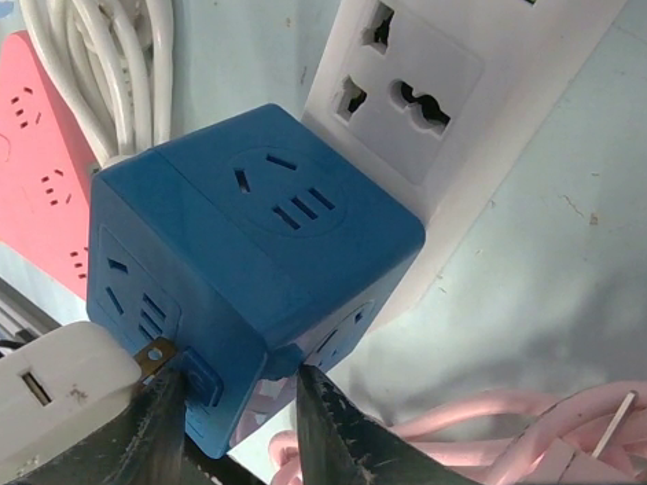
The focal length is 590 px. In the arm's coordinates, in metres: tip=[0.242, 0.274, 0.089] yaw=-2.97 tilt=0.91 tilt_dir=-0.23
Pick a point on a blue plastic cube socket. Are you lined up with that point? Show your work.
Blue plastic cube socket: pixel (254, 243)
Where the gripper would land if lowered vertically: (411, 284)
Error right in the picture ~ 0.001 m
Error up in the picture ~ 0.036 m
Picture right, in the arm's axes = (cos(yaw), sin(yaw)) = (cos(-2.97), sin(-2.97)) = (-0.985, -0.171)
Picture up, in the arm's axes = (-sin(yaw), cos(yaw)) = (0.171, -0.985)
Move = error right * picture right + error up * picture up = 0.001 * (-0.985, -0.171) + 0.036 * (0.171, -0.985) = (0.005, -0.036) m
Target = tip + move = (0.242, 0.274) + (0.005, -0.036) = (0.247, 0.238) m
Length of the move = sqrt(0.005**2 + (-0.036)**2) = 0.036 m
Lined up (within 0.02 m)? 0.036 >= 0.02, so no
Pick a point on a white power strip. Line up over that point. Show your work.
White power strip: pixel (452, 61)
Where the gripper would land if lowered vertically: (411, 284)
Error right in the picture ~ 0.015 m
Error up in the picture ~ 0.071 m
Picture right, in the arm's axes = (cos(yaw), sin(yaw)) = (cos(-2.97), sin(-2.97)) = (-0.985, -0.171)
Picture up, in the arm's axes = (-sin(yaw), cos(yaw)) = (0.171, -0.985)
Move = error right * picture right + error up * picture up = 0.015 * (-0.985, -0.171) + 0.071 * (0.171, -0.985) = (-0.003, -0.072) m
Target = tip + move = (0.242, 0.274) + (-0.003, -0.072) = (0.239, 0.202) m
Length of the move = sqrt((-0.003)**2 + (-0.072)**2) = 0.072 m
Already lined up (within 0.02 m)? 0.072 >= 0.02, so no
